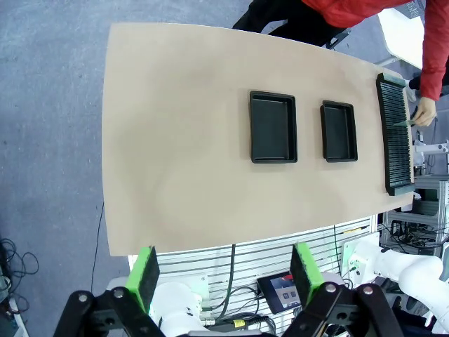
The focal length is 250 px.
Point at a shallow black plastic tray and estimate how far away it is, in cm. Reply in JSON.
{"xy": [273, 110], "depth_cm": 68.3}
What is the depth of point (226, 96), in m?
0.64
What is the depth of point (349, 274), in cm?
94.0
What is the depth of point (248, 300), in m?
0.81
